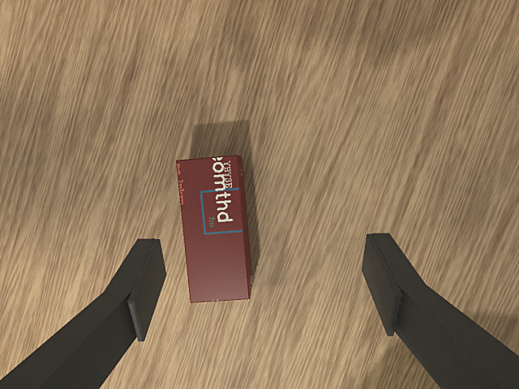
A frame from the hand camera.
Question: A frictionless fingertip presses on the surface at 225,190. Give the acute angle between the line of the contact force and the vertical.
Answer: Roughly 0°

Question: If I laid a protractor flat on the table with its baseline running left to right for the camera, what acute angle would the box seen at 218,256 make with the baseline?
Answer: Roughly 85°

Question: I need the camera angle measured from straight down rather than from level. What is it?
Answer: Roughly 5°

